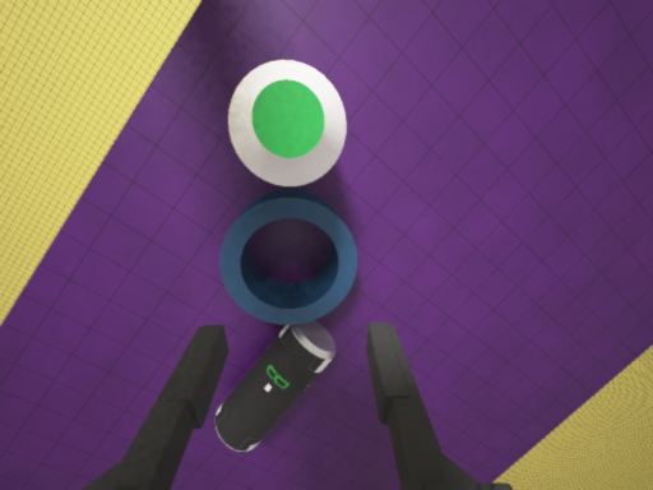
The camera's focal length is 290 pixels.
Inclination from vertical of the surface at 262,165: 36 degrees
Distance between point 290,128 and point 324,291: 150 mm
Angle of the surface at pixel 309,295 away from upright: 0 degrees
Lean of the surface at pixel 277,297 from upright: 0 degrees
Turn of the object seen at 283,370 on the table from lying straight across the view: 52 degrees
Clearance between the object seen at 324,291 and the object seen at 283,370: 11 mm
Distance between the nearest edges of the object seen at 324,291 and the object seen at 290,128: 13 mm
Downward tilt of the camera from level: 71 degrees
